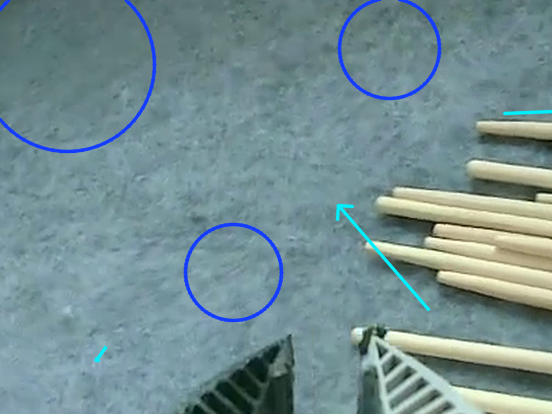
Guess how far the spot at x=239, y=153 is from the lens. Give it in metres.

0.254 metres

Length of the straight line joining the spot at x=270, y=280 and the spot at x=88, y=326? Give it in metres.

0.071 metres

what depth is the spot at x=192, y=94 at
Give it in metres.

0.286 metres

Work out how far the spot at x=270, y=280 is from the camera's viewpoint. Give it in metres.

0.215 metres

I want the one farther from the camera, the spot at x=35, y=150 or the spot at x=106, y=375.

the spot at x=35, y=150

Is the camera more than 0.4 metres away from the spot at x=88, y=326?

nope

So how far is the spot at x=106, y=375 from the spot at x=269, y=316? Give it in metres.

0.061 metres

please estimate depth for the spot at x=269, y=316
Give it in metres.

0.208 metres

